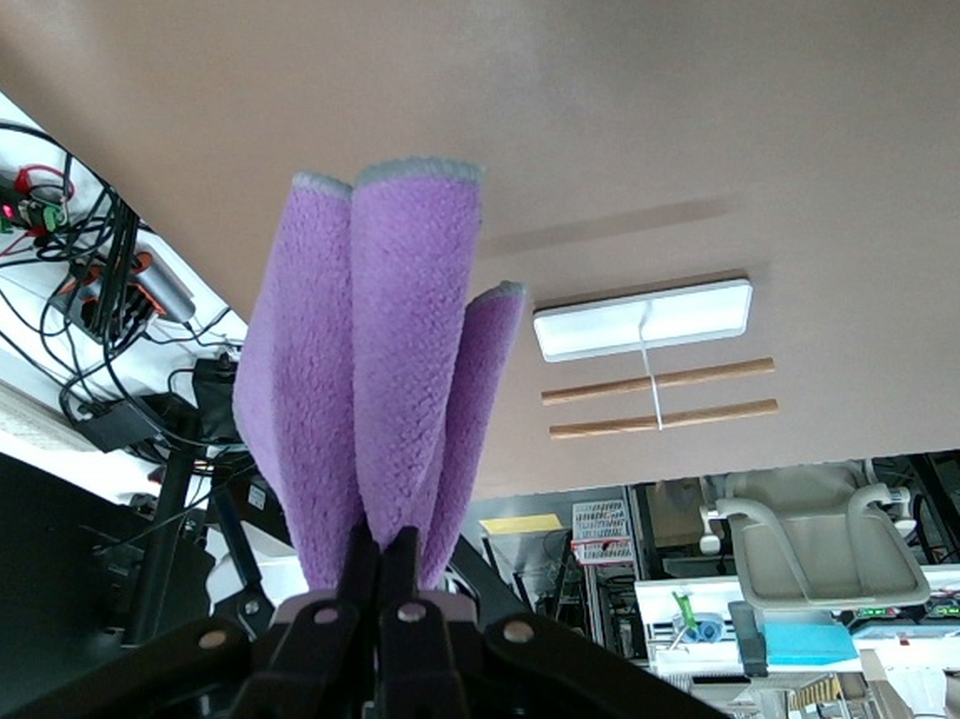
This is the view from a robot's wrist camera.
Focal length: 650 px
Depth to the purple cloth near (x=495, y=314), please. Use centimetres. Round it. 18 centimetres
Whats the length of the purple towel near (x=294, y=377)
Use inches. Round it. 4 inches
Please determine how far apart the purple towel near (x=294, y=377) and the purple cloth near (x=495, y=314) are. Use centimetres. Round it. 6 centimetres
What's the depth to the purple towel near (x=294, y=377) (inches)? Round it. 6 inches
